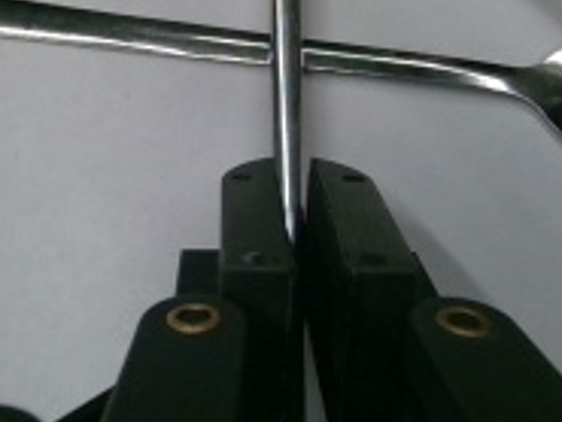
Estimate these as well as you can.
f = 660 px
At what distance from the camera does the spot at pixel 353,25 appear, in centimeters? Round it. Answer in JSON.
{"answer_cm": 13}
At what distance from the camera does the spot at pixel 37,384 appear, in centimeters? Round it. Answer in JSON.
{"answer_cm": 11}
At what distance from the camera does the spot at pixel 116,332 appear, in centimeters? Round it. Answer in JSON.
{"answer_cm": 11}
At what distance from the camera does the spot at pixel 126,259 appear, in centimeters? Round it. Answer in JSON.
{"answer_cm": 11}
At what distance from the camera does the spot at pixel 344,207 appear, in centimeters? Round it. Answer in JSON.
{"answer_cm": 9}
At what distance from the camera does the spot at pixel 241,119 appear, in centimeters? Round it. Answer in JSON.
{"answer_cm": 12}
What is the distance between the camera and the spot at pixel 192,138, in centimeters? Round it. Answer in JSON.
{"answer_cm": 12}
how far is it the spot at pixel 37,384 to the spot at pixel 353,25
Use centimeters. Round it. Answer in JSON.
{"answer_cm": 9}
